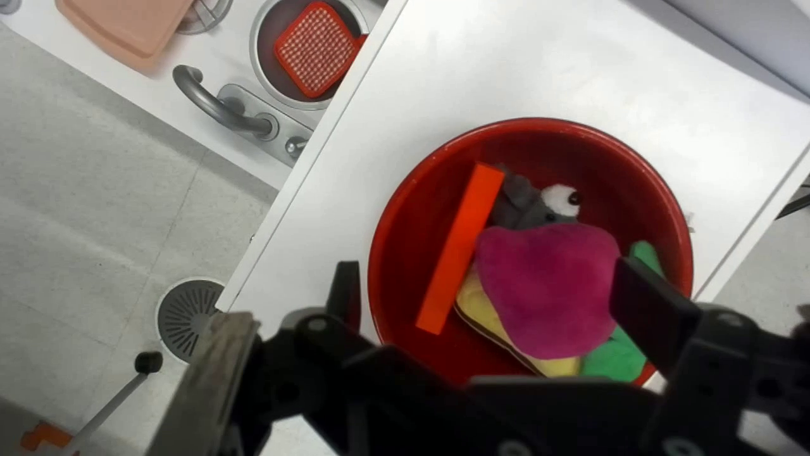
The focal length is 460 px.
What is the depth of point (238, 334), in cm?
10.8
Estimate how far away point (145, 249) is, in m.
1.180
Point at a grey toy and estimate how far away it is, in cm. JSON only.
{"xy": [527, 208], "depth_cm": 23.7}
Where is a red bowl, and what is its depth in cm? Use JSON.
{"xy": [555, 151], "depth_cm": 24.0}
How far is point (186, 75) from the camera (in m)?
0.507
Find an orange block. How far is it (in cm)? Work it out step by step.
Pixel: (488, 176)
Edge pixels: (426, 330), (491, 166)
Apparent span = √((491 - 426)² + (330 - 166)²) = 176 px
Actual span ≈ 9.3 cm
Distance from the camera = focal length · actual span / apparent span = 460 · 9.3 / 176 = 24.3 cm
